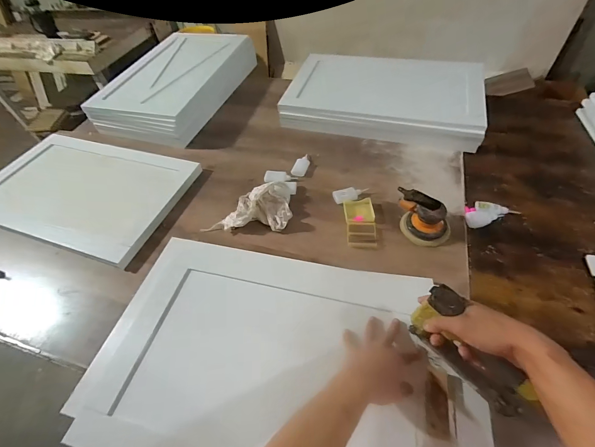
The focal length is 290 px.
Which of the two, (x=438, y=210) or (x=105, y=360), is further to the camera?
(x=438, y=210)

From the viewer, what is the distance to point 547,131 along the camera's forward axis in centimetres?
94.6

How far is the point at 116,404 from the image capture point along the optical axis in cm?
49.4

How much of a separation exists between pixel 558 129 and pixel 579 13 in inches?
62.72

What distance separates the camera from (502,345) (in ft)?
1.161

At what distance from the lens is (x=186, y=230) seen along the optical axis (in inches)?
31.68

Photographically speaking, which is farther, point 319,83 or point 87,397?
point 319,83

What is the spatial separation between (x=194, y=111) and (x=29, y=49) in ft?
5.948

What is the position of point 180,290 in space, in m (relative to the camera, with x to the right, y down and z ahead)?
(-0.253, 0.144, 0.628)

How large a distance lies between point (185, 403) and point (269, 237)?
0.414m

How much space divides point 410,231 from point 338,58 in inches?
26.73

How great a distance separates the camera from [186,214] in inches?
33.59

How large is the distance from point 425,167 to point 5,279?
119.6cm

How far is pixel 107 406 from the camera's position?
0.488m

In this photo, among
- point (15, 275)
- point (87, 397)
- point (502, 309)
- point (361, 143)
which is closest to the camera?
point (87, 397)

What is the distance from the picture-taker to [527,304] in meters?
0.635

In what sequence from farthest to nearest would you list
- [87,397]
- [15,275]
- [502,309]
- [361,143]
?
[361,143] > [15,275] > [502,309] > [87,397]

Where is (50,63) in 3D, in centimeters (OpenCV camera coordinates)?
(-158.1, -102.2, 185.8)

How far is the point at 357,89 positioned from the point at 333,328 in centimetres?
85.5

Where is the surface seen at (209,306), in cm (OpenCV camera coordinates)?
(-18.2, 17.1, 60.2)

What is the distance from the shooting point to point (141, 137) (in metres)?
1.048

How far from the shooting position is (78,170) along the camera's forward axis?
3.240 feet
